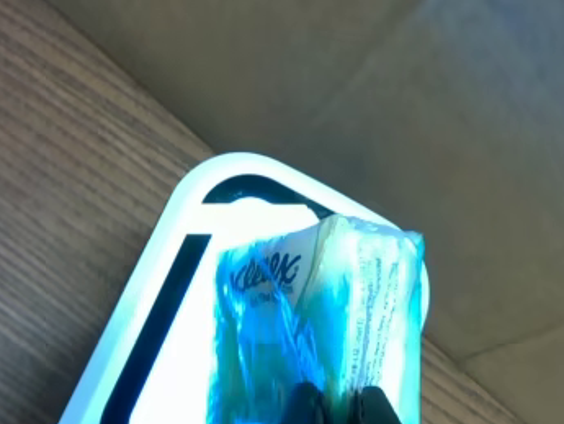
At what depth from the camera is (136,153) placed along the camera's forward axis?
24.7cm

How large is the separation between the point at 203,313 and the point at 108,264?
0.09 meters

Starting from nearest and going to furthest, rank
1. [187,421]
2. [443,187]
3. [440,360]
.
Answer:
[187,421] → [443,187] → [440,360]

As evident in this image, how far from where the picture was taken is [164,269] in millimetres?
141

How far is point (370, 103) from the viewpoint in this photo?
21.0 cm

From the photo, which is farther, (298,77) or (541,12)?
(298,77)

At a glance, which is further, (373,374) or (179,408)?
(179,408)

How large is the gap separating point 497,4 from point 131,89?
0.560 feet

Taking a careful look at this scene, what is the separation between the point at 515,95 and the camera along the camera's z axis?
0.574ft

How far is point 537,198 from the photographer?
19.3 cm

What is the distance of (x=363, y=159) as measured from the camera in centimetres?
22.9

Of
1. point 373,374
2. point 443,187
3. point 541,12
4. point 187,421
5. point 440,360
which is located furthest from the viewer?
point 440,360

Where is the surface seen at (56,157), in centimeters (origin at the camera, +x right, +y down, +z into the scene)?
(-9.0, -2.2, 22.9)

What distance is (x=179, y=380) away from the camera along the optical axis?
0.14 metres

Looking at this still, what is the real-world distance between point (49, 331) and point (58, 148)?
0.251ft

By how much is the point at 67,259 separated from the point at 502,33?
17.6 cm

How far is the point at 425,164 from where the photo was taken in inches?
8.38

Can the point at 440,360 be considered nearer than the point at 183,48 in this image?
No

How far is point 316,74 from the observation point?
21.6 centimetres

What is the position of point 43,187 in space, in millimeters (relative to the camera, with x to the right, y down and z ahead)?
(-92, -9, 221)

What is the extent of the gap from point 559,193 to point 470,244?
0.05 m

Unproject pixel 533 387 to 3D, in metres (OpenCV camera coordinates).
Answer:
(0.130, 0.090, 0.257)

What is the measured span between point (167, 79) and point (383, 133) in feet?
0.35
